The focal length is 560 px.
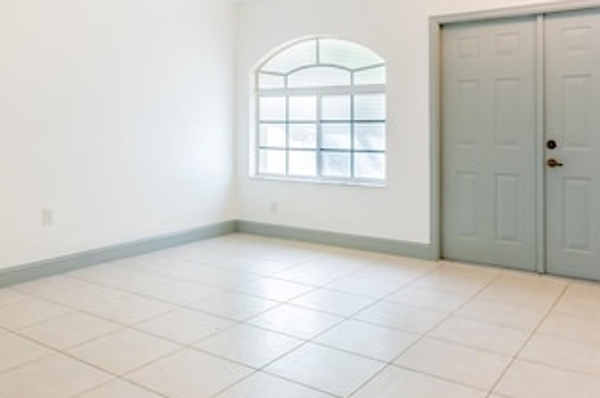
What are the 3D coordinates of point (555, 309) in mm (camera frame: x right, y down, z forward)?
(1632, 701, 3969)

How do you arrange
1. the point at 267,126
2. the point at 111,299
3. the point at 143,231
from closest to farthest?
the point at 111,299 < the point at 143,231 < the point at 267,126

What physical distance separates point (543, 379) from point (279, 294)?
1.80 metres

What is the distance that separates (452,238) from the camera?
5201mm

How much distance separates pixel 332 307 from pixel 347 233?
181 centimetres

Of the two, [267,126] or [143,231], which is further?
[267,126]

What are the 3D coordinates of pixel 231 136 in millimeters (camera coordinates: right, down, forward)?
(-784, -708, 6159)

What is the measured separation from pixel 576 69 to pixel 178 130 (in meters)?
3.48

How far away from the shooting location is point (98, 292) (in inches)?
159

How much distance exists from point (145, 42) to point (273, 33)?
57.0 inches

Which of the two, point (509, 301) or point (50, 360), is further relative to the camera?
point (509, 301)

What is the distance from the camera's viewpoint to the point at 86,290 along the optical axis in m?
4.08

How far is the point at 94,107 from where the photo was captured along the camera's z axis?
15.1ft

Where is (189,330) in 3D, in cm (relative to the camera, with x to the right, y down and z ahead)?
(-67, 78, 337)

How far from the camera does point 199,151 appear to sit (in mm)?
5741

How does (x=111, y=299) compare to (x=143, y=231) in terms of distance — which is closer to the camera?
(x=111, y=299)

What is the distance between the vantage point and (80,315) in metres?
3.55

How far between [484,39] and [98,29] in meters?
3.31

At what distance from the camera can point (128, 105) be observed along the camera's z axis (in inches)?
194

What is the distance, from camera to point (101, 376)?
2719mm

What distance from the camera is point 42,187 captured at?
14.0 ft

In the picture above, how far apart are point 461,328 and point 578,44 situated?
8.14 feet

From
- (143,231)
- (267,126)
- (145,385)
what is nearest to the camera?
(145,385)
